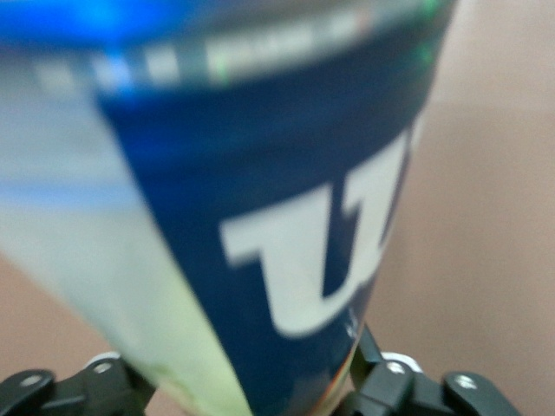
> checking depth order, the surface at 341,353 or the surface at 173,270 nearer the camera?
The surface at 173,270.
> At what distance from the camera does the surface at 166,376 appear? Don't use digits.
Ten centimetres.
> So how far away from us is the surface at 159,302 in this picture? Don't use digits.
Nine centimetres.
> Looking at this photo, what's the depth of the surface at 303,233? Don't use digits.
Ten centimetres.
